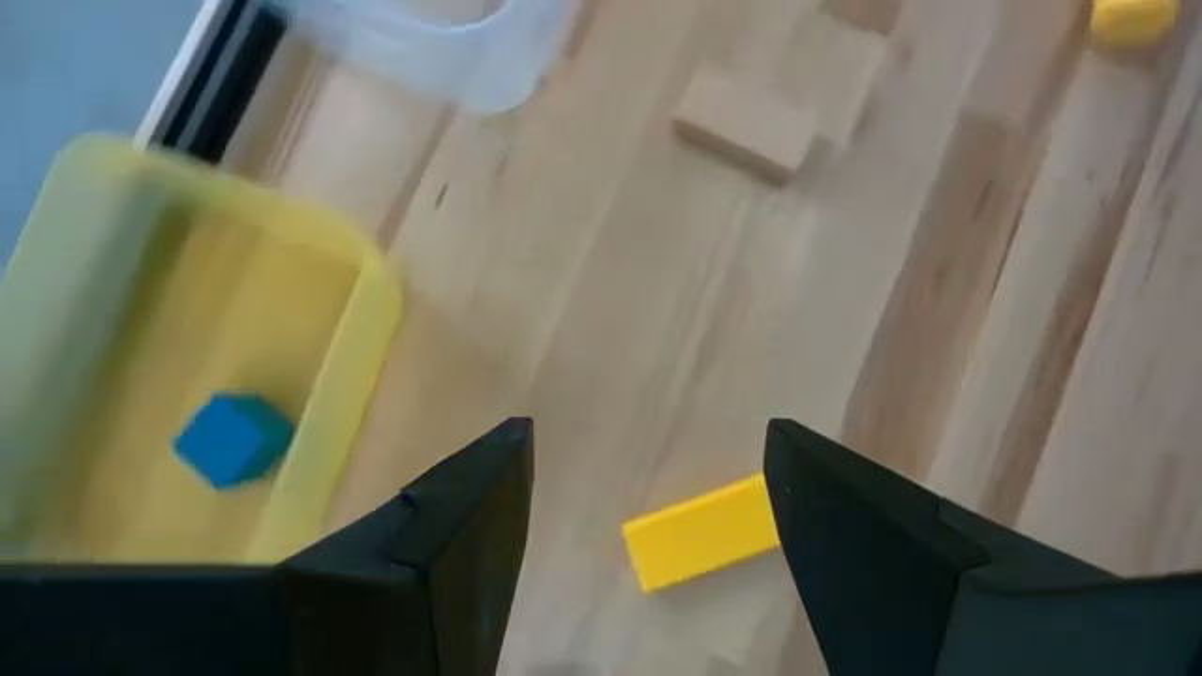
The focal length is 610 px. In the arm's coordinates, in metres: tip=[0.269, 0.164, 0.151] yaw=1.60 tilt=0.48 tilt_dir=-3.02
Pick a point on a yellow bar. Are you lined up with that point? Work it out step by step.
Yellow bar: pixel (699, 532)
Going straight down, the gripper lands at: (647, 433)
Error right in the picture ~ 0.022 m
Error up in the picture ~ -0.042 m
Picture right, in the arm's axes = (cos(yaw), sin(yaw)) = (cos(1.60), sin(1.60)) = (-0.029, 1.000)
Picture up, in the arm's axes = (-sin(yaw), cos(yaw)) = (-1.000, -0.029)
Move = error right * picture right + error up * picture up = 0.022 * (-0.029, 1.000) + (-0.042) * (-1.000, -0.029) = (0.041, 0.023) m
Target = tip + move = (0.269, 0.164) + (0.041, 0.023) = (0.310, 0.187) m
Length of the move = sqrt(0.041**2 + 0.023**2) = 0.047 m
Lined up (within 0.02 m)? 0.047 >= 0.02, so no
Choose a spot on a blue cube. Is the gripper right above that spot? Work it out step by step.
Blue cube: pixel (231, 438)
Going straight down, the gripper lands at: (647, 433)
Error right in the picture ~ -0.170 m
Error up in the picture ~ -0.002 m
Picture right, in the arm's axes = (cos(yaw), sin(yaw)) = (cos(1.60), sin(1.60)) = (-0.029, 1.000)
Picture up, in the arm's axes = (-sin(yaw), cos(yaw)) = (-1.000, -0.029)
Move = error right * picture right + error up * picture up = -0.170 * (-0.029, 1.000) + (-0.002) * (-1.000, -0.029) = (0.007, -0.170) m
Target = tip + move = (0.269, 0.164) + (0.007, -0.170) = (0.276, -0.006) m
Length of the move = sqrt(0.007**2 + (-0.170)**2) = 0.170 m
Lined up (within 0.02 m)? 0.170 >= 0.02, so no
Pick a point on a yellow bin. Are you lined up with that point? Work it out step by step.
Yellow bin: pixel (207, 299)
Going straight down, the gripper lands at: (647, 433)
Error right in the picture ~ -0.204 m
Error up in the picture ~ 0.062 m
Picture right, in the arm's axes = (cos(yaw), sin(yaw)) = (cos(1.60), sin(1.60)) = (-0.029, 1.000)
Picture up, in the arm's axes = (-sin(yaw), cos(yaw)) = (-1.000, -0.029)
Move = error right * picture right + error up * picture up = -0.204 * (-0.029, 1.000) + 0.062 * (-1.000, -0.029) = (-0.056, -0.206) m
Target = tip + move = (0.269, 0.164) + (-0.056, -0.206) = (0.213, -0.042) m
Length of the move = sqrt((-0.056)**2 + (-0.206)**2) = 0.213 m
Lined up (within 0.02 m)? 0.213 >= 0.02, so no
